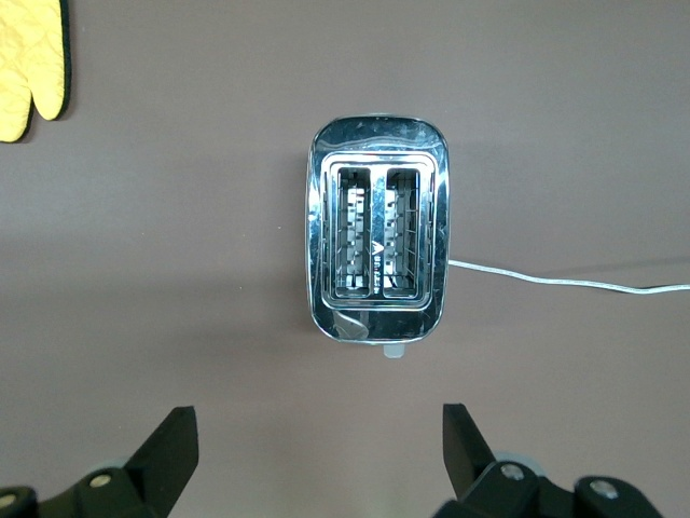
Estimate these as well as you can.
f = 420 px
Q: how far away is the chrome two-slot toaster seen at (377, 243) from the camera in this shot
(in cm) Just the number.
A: 45
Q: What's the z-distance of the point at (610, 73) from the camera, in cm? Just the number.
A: 59
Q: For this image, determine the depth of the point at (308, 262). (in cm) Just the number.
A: 46
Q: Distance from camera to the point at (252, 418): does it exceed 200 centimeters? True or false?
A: False
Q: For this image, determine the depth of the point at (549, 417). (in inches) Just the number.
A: 26
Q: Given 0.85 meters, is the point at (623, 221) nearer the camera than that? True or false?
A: True
